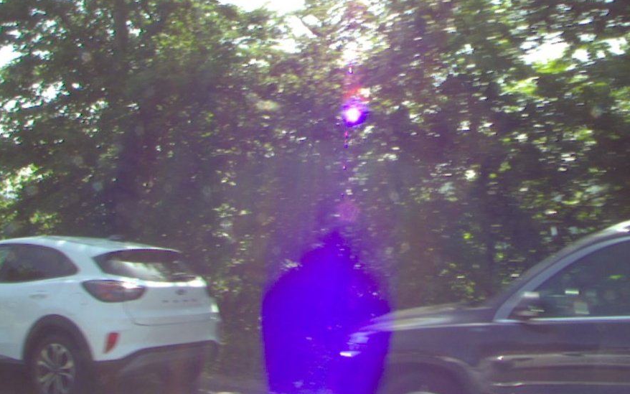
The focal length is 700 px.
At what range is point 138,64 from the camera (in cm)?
1086

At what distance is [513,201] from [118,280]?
4.03m

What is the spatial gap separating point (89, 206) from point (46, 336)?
656 centimetres

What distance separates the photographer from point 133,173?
1070 cm

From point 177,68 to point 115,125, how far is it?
5.85ft

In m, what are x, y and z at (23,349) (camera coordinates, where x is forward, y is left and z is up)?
(6.66, 2.74, -1.38)

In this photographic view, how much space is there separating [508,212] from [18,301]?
484 cm

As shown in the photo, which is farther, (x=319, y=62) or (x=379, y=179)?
(x=319, y=62)

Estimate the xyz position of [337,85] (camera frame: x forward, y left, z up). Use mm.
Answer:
(10824, -344, 1648)

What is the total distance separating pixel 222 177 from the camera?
13.2 m

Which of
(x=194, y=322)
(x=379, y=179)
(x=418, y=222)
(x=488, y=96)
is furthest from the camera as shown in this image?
(x=379, y=179)

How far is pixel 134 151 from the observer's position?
11.8 m

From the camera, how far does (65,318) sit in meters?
6.27

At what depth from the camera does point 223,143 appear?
10553 millimetres

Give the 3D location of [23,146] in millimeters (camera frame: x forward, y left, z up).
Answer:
(11311, 4624, 771)

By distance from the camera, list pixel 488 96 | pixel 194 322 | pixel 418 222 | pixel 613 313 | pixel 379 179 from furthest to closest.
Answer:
1. pixel 379 179
2. pixel 488 96
3. pixel 418 222
4. pixel 194 322
5. pixel 613 313

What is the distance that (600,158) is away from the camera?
7.11m

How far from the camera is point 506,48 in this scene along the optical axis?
260 inches

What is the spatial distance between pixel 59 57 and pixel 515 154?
904cm

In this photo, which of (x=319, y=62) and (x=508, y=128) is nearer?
(x=508, y=128)

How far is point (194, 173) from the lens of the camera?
12.0 meters

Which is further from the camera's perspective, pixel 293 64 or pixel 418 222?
pixel 293 64

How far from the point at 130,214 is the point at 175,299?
5305 mm
